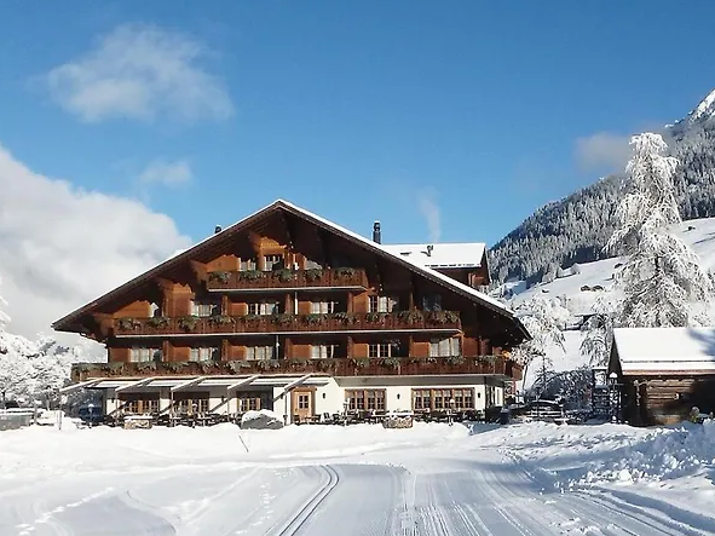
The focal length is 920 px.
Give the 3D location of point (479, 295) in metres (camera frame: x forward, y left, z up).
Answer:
(45.22, -6.00, -1.37)

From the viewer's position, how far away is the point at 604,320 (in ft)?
180

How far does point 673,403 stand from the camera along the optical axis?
39.0 meters

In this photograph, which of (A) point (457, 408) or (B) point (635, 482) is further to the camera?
(A) point (457, 408)

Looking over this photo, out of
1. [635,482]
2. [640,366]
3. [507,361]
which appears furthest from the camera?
[507,361]

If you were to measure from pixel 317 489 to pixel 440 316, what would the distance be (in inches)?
1072

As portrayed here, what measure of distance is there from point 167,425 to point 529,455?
77.7 feet

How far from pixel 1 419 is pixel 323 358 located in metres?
15.1

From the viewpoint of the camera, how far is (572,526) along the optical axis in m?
11.4

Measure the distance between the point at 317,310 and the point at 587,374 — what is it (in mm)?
23604

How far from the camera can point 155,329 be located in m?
47.9

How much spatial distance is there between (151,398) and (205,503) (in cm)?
3324

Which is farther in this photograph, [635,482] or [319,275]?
[319,275]

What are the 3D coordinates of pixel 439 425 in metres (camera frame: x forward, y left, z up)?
(41.24, -3.67, -7.02)

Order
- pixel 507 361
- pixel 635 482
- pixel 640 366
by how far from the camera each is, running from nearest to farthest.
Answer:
pixel 635 482
pixel 640 366
pixel 507 361

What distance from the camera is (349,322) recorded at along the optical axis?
152ft

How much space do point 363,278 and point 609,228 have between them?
50.3ft

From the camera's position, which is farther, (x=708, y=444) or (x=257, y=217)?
(x=257, y=217)

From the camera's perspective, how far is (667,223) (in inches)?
1910

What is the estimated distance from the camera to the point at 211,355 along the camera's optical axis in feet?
160

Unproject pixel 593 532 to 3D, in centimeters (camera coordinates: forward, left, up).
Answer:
(1081, -277, -311)

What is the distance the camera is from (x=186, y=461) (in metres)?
28.8

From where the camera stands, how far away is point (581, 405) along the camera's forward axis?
52227 millimetres
